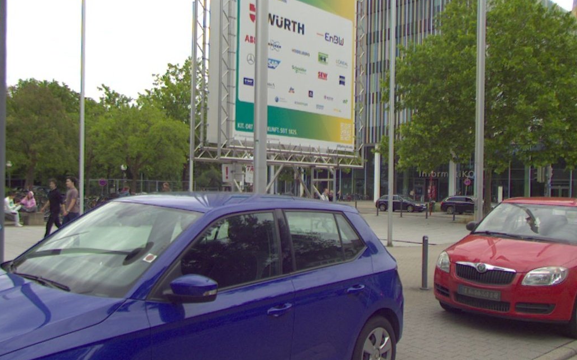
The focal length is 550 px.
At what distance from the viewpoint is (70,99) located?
65.5 metres

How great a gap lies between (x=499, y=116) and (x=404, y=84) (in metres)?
5.10

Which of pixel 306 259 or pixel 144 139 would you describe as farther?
pixel 144 139

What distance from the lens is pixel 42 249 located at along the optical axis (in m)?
3.58

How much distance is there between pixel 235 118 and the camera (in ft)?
26.9

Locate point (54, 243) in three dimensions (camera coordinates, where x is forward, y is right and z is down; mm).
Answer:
(3764, -1646, 430)

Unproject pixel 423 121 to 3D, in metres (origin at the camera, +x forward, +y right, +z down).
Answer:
(27.17, 6.36, -2.66)

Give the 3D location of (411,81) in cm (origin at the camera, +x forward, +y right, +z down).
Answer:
(2964, 633, -494)

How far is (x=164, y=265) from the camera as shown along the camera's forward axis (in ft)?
14.4

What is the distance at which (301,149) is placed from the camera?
10.2 meters

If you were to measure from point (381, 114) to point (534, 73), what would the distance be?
52.5 metres

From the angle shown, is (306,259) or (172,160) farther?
(172,160)

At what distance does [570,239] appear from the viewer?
23.2 feet

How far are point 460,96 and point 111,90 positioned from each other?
137ft

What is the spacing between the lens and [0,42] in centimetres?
425

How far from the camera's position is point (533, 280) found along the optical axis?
6189 millimetres

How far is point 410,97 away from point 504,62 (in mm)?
7183

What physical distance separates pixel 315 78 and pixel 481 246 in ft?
13.6

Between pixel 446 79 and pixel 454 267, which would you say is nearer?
pixel 454 267

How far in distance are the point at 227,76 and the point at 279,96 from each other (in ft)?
2.98

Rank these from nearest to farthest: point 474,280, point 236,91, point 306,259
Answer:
point 306,259 → point 474,280 → point 236,91

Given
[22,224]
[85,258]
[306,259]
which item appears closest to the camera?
[85,258]

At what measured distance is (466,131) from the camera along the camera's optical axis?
29659 mm
